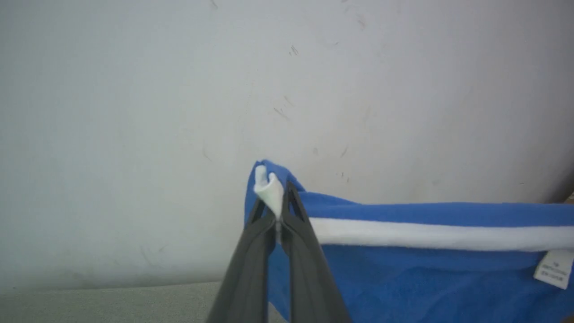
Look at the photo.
Operator: Depth of the point at <427, 32> from the viewer in centimetres? Reply in plain English.
Robot: About 34.3 cm from the camera.
Operator: Depth of the point at <327, 154> from the viewer in centimetres? Reply in plain English.
Robot: About 42.5 cm from the camera.
Operator: Depth of the point at <200, 162> from the viewer in centimetres? Reply in plain English.
Robot: About 38.8 cm from the camera.
Operator: Depth of the point at <203, 83> from the viewer in centimetres? Reply in plain English.
Robot: About 32.7 cm from the camera.
Operator: Depth of the point at <215, 119> from the viewer in centimetres? Reply in plain English.
Robot: About 35.6 cm from the camera.
Operator: Depth of the point at <140, 163> from the viewer in centimetres? Reply in plain English.
Robot: About 37.1 cm from the camera.
